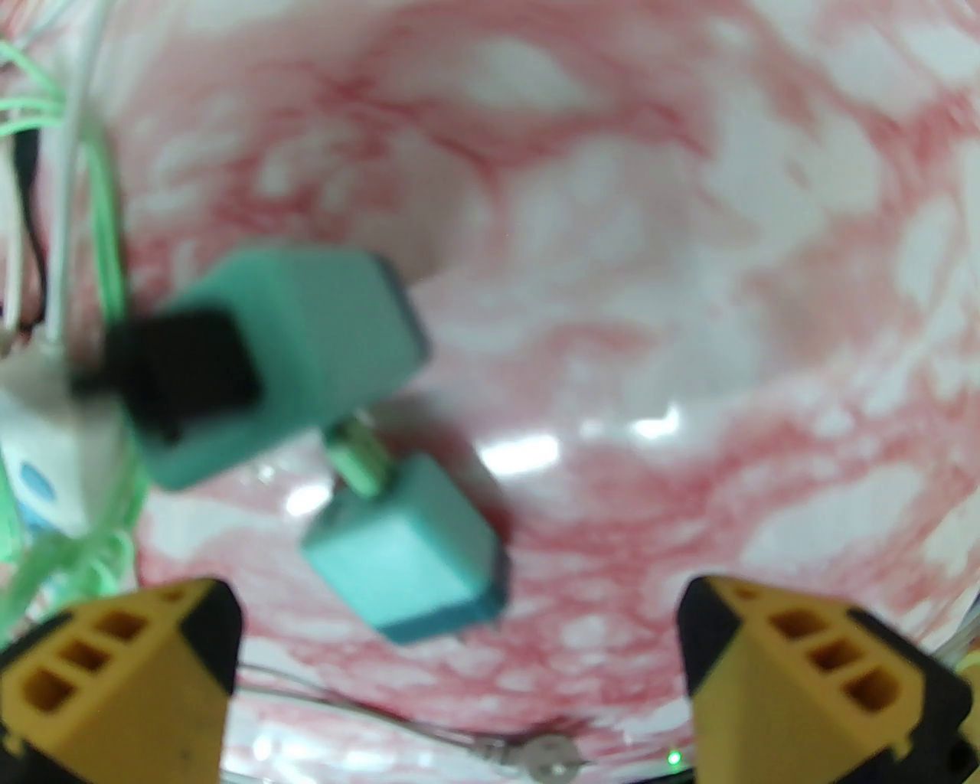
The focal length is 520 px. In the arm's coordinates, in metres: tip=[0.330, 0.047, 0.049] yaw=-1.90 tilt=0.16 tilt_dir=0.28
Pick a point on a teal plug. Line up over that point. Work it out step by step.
Teal plug: at (400, 543)
Spot straight below the gripper: (483, 503)
Gap right in the picture ≈ -0.018 m
Gap up in the picture ≈ 0.001 m
Picture right, in the arm's axes = (cos(yaw), sin(yaw)) = (cos(-1.90), sin(-1.90)) = (-0.323, -0.946)
Picture up, in the arm's axes = (-sin(yaw), cos(yaw)) = (0.946, -0.323)
Move = gap right × picture right + gap up × picture up = -0.018 × (-0.323, -0.946) + 0.001 × (0.946, -0.323) = (0.007, 0.017) m
Goal = tip + move = (0.330, 0.047) + (0.007, 0.017) = (0.337, 0.064) m
Length of the move = √(0.007² + 0.017²) = 0.018 m
Lined up before moving (within 0.02 m)? 0.018 < 0.02, so yes
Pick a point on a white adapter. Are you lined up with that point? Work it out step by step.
White adapter: at (63, 447)
Spot straight below the gripper: (483, 503)
Gap right in the picture ≈ -0.121 m
Gap up in the picture ≈ 0.019 m
Picture right, in the arm's axes = (cos(yaw), sin(yaw)) = (cos(-1.90), sin(-1.90)) = (-0.323, -0.946)
Picture up, in the arm's axes = (-sin(yaw), cos(yaw)) = (0.946, -0.323)
Move = gap right × picture right + gap up × picture up = -0.121 × (-0.323, -0.946) + 0.019 × (0.946, -0.323) = (0.057, 0.108) m
Goal = tip + move = (0.330, 0.047) + (0.057, 0.108) = (0.387, 0.155) m
Length of the move = √(0.057² + 0.108²) = 0.122 m
Lined up (within 0.02 m)? 0.122 ≥ 0.02, so no
